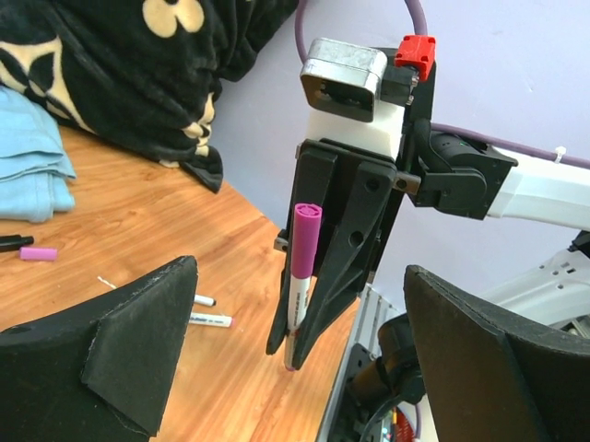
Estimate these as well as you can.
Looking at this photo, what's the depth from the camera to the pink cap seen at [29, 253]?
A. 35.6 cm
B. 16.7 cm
A
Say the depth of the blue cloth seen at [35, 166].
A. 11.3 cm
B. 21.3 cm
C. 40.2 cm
C
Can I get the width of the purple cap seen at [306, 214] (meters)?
0.012 m
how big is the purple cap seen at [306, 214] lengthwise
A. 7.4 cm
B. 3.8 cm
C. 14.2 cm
B
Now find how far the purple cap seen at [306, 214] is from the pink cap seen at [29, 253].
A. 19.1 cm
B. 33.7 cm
B
